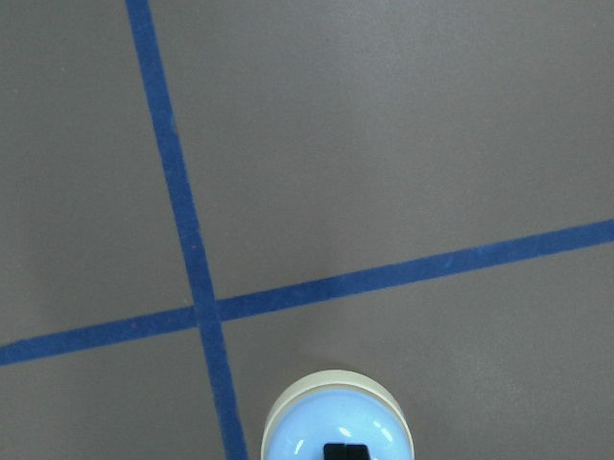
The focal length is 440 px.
Query: What's the z-distance of point (80, 217) from the camera? Tell me briefly.
Result: Point (80, 217) sits about 20 cm away.
Query: Point (442, 258) — depth? Tell me briefly.
Result: Roughly 20 cm.
Query: I want to know how far point (303, 149) is from point (460, 163). Tell me briefly.
Result: Approximately 7 cm.
Query: dist point (442, 258) to point (137, 183)? Tell me briefly.
Result: About 14 cm, straight-line.
Query: Point (137, 183) — depth? Tell me briefly.
Result: 20 cm, roughly.
Query: For this image, is point (460, 163) less than 10 cm away from the camera? (Y/N)
Result: N.
Query: what depth is point (589, 101) at
Tell me briefly.
Result: 20 cm, roughly.
